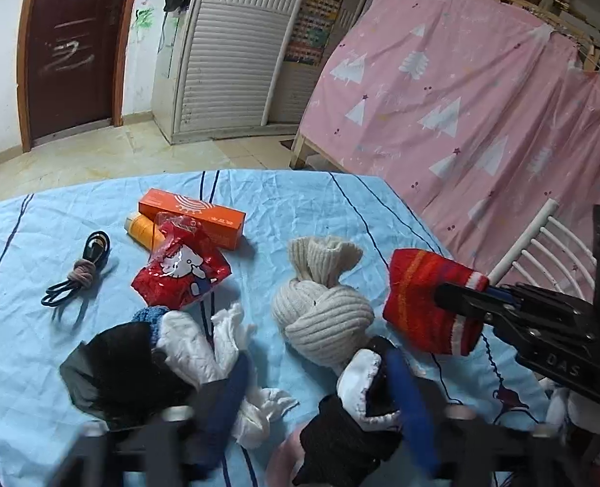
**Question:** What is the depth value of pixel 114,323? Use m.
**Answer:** 0.163 m

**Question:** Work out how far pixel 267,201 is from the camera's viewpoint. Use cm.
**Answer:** 30.2 cm

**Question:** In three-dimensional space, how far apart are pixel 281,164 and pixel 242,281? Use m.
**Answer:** 1.890 m

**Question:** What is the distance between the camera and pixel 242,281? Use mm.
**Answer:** 219 mm

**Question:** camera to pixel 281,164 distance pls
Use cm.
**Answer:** 201.7 cm

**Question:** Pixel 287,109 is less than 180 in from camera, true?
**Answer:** yes

